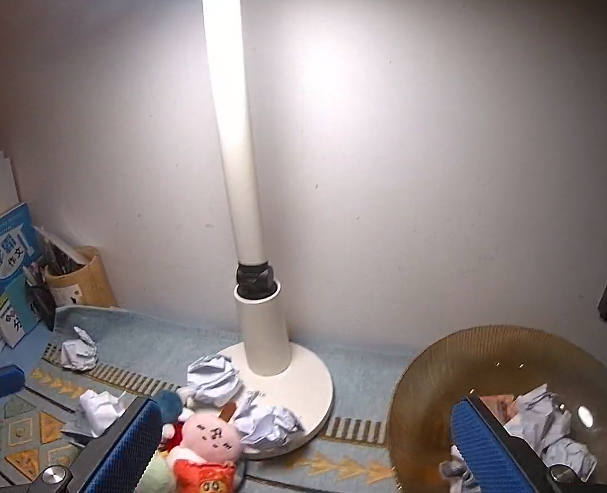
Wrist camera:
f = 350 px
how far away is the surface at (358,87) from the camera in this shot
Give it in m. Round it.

0.29 meters.

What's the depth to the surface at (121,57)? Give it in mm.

321 millimeters.

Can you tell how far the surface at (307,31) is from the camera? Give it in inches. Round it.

11 inches.

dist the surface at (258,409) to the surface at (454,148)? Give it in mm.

303 millimeters.

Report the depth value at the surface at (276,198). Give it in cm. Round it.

37 centimeters.

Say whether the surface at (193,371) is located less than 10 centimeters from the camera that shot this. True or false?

False.

